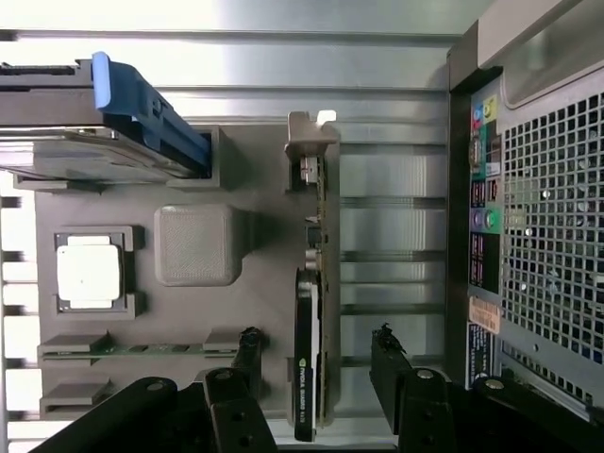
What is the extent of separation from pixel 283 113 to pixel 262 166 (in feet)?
0.140

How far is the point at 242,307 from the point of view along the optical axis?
0.887ft

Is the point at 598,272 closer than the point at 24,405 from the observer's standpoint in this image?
Yes

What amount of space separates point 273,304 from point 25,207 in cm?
19.7

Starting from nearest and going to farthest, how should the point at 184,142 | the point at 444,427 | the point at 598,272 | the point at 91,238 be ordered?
the point at 444,427 < the point at 598,272 < the point at 184,142 < the point at 91,238

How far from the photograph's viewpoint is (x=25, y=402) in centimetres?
27.6

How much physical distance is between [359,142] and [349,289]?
0.109 meters

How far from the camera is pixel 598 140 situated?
5.89 inches

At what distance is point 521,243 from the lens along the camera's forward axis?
201 mm

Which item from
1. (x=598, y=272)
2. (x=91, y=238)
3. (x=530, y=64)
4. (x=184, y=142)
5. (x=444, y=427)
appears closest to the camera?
(x=444, y=427)

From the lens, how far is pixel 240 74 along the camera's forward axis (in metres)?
0.269

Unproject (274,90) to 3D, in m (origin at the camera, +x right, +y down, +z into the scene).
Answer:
(-0.020, -0.103, 0.270)

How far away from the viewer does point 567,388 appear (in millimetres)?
169

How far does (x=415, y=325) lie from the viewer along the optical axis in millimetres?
279

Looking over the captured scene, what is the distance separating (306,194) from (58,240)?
0.569 feet

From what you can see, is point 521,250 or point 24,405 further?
point 24,405

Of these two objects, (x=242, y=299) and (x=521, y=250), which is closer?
(x=521, y=250)

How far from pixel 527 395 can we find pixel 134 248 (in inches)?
9.46

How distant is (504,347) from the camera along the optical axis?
0.832 feet

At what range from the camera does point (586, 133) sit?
15.6 cm

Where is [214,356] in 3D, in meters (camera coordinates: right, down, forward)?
(-0.058, 0.084, 0.247)

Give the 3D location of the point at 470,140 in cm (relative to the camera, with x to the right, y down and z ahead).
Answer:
(11.7, -6.3, 25.6)

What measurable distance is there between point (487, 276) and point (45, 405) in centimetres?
30.4
